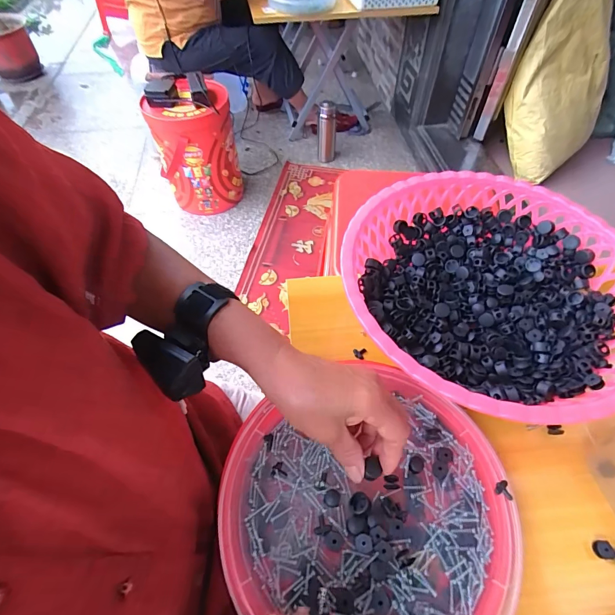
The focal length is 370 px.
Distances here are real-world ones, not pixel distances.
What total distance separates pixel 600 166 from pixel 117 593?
2.06 m

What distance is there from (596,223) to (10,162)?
1.714 ft

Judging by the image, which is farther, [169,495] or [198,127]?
[198,127]

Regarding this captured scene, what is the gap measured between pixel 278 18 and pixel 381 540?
1.33m

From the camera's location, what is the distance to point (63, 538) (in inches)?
8.01

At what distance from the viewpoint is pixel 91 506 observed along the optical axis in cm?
21.7

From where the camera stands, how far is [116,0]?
191.1cm

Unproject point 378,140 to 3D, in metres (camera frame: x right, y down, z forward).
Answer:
(0.314, -0.732, 1.574)

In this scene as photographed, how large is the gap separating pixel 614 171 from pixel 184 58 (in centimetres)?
177.2

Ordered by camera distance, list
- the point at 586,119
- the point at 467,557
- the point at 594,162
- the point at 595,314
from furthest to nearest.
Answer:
1. the point at 594,162
2. the point at 586,119
3. the point at 595,314
4. the point at 467,557

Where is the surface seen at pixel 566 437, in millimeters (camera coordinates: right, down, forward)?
(259, 128, 362)

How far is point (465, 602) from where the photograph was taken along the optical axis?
27.5cm

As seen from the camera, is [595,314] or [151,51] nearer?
[595,314]

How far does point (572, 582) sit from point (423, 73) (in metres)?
1.54

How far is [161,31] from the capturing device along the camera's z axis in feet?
3.61

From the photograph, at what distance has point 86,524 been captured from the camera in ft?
0.71

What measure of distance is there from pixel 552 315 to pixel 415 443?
205 mm

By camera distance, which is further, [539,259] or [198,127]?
[198,127]

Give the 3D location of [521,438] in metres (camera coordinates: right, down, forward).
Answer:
(0.215, 0.131, 0.367)

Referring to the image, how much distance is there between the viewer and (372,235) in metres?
0.43

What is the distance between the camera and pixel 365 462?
299mm

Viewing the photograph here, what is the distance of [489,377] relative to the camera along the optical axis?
364 millimetres

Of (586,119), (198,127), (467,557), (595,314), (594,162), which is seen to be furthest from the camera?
(594,162)
